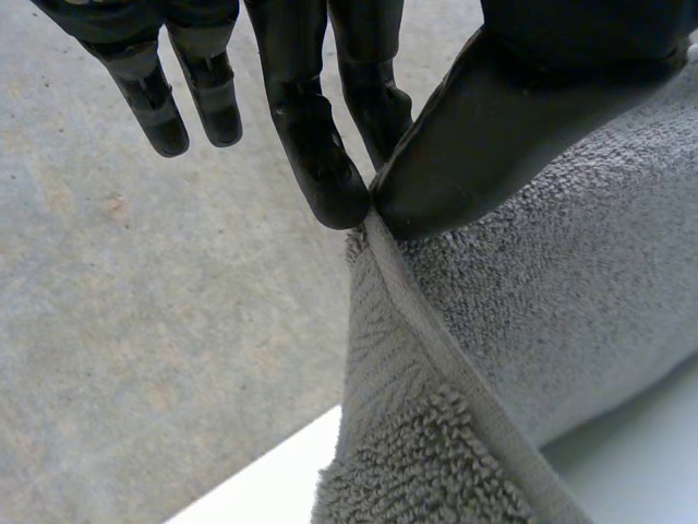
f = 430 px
Find the depth of point (233, 324). about 62.2 cm
Depth estimate for point (279, 462), please. about 57.4 cm
What's the camera depth reading for point (274, 371)? about 63.9 cm
How far would I have to move to get from point (233, 324) to point (173, 319) in a straight line? about 8.2 cm
